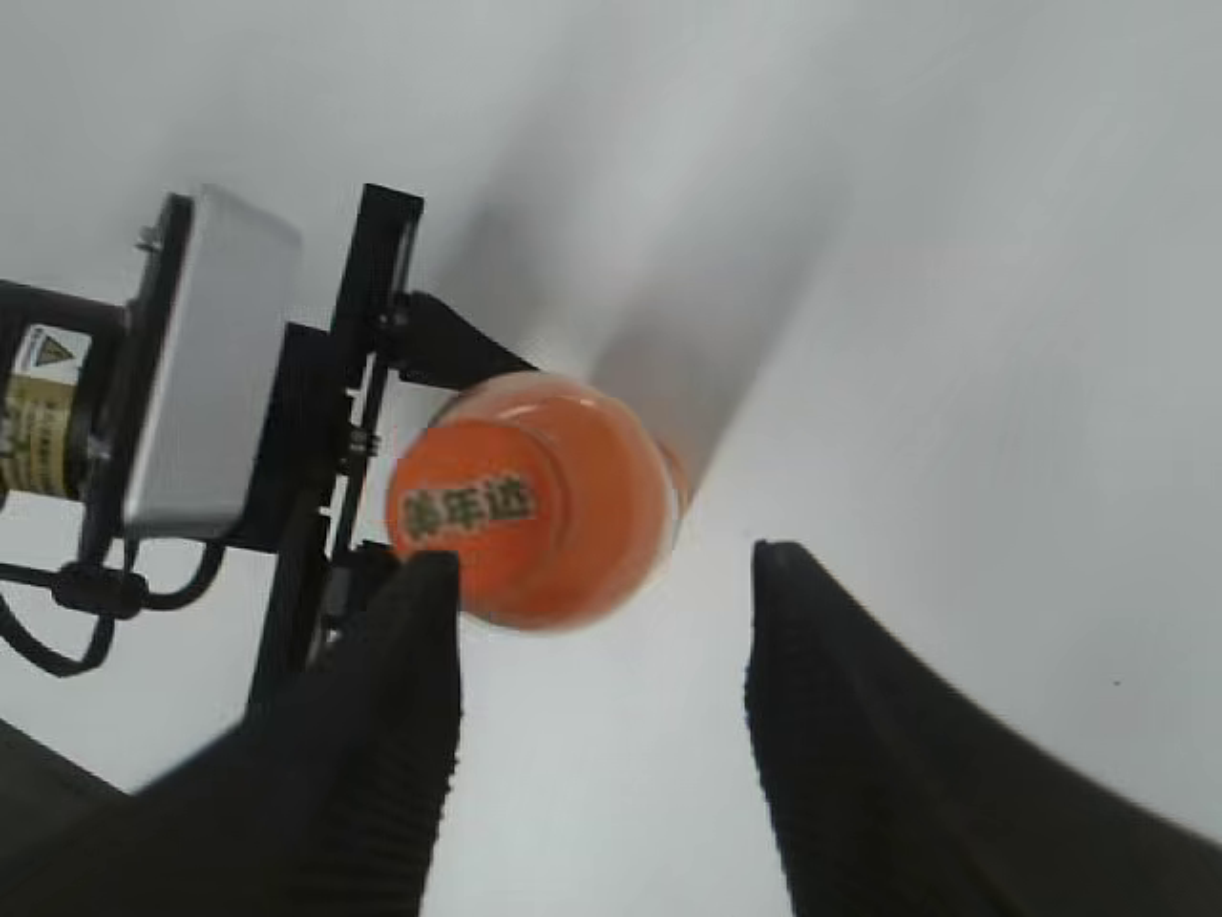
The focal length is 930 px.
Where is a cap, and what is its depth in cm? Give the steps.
Pixel: (489, 505)
Opposite edges: (408, 451), (548, 555)
Span in pixels = sqrt((548 - 408)^2 + (555 - 451)^2) = 174 px
Real span: about 2.9 cm
Depth = focal length * real span / span in pixels = 930 * 2.9 / 174 = 15.5 cm
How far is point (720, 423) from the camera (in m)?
0.389
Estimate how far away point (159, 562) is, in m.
0.419
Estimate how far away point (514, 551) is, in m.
0.153
